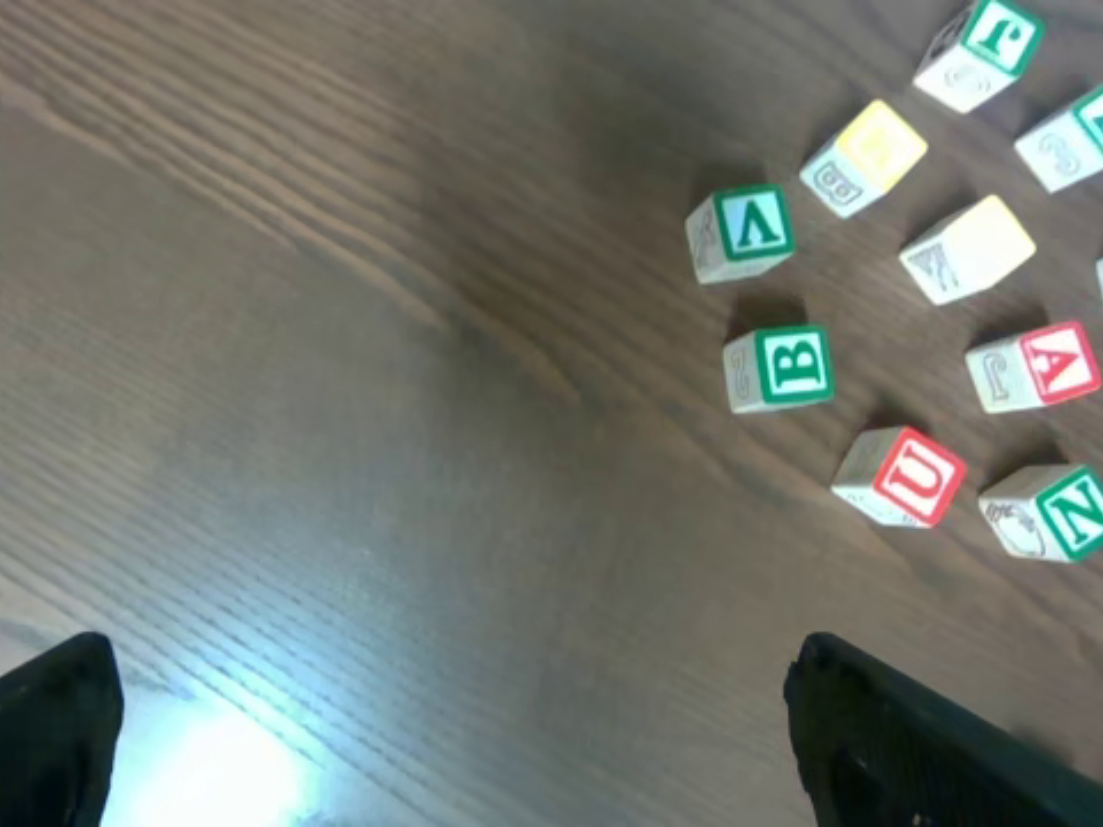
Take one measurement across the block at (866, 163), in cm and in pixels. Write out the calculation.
Actual span ≈ 3.1 cm
Edges: (836, 133), (890, 186)
Span in pixels = √((890 − 836)² + (186 − 133)²) = 76 px
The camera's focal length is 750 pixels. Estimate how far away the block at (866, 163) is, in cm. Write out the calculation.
Distance = focal length × actual span / span in pixels = 750 × 3.1 / 76 = 30.6 cm
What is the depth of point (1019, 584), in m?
0.32
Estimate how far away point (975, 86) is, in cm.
32.6
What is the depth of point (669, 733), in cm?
30.6
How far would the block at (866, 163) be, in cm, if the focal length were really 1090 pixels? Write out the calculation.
Distance = focal length × actual span / span in pixels = 1090 × 3.1 / 76 = 44.5 cm
